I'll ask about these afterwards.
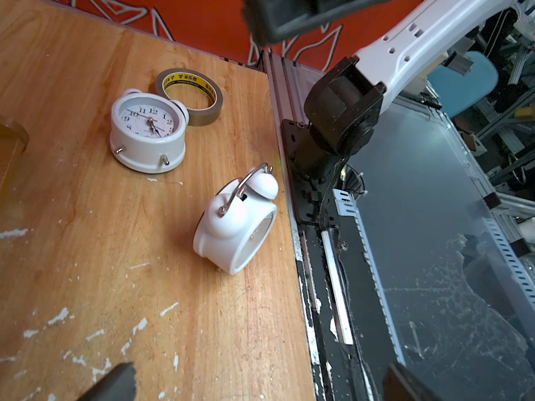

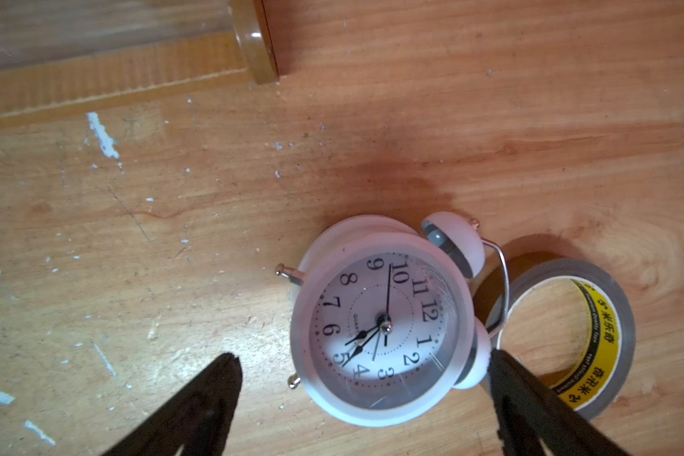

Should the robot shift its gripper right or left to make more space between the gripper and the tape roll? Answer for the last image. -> Left
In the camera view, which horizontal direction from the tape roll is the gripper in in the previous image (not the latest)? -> Right
